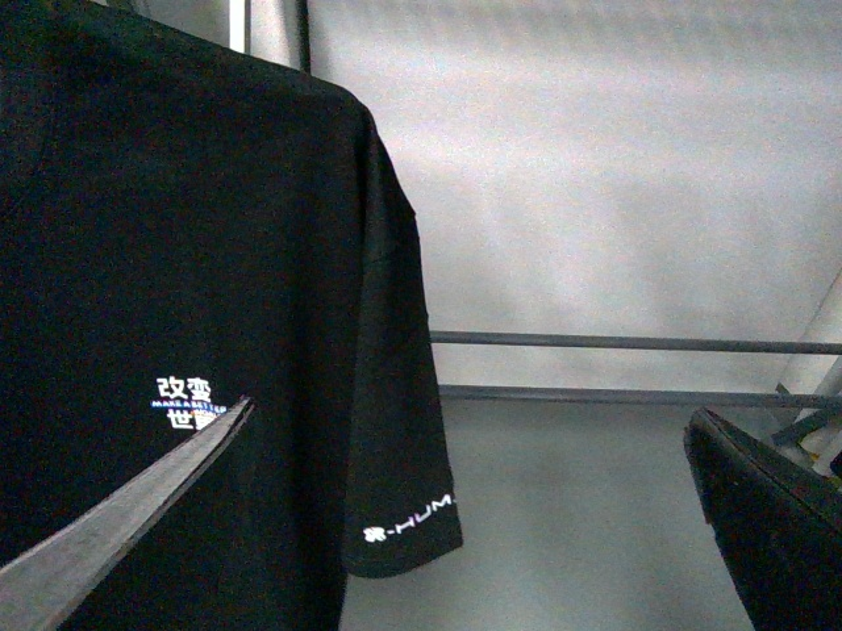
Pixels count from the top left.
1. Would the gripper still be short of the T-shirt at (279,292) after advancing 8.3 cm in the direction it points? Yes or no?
yes
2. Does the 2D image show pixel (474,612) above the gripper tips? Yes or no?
no
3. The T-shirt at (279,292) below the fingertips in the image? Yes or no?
no
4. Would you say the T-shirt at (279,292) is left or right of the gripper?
left
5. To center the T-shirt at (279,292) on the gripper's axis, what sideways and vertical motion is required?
left 8.8 cm, down 6.4 cm
